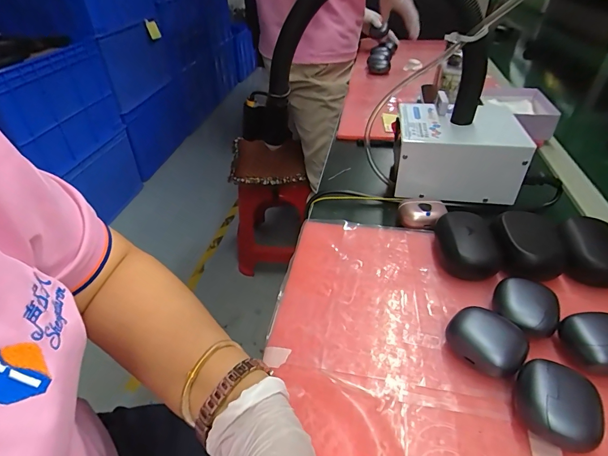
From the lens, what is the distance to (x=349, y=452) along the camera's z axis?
24.8 centimetres

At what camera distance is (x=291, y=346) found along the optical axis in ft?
1.04

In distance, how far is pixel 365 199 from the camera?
49.0 centimetres

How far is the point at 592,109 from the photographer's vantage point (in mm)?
1223

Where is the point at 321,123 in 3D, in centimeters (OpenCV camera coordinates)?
(4.9, -29.4, 100.4)

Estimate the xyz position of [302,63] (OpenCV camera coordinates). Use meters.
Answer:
(-0.005, -0.430, 0.933)

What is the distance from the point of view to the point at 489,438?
0.828 ft

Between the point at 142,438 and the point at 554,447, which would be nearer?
the point at 554,447

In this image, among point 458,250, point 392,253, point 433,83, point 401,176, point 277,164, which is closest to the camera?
point 458,250

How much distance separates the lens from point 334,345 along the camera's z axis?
31.3 cm

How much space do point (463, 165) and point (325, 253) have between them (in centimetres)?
20.2

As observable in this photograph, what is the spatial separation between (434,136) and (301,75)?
23.82 inches

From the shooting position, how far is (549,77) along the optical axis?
139.4 cm

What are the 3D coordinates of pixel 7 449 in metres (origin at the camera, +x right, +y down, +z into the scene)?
(-0.124, 0.093, 0.149)

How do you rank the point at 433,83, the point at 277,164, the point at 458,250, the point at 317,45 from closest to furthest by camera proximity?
the point at 458,250, the point at 433,83, the point at 317,45, the point at 277,164

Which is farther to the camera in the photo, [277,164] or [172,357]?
[277,164]

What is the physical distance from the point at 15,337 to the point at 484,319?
1.031 ft

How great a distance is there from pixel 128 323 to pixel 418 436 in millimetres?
232

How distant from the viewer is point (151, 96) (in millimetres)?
1838

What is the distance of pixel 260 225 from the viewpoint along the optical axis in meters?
1.64

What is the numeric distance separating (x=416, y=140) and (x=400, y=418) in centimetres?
30.7

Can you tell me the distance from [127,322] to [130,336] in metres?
0.01

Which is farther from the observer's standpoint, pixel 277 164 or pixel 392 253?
pixel 277 164
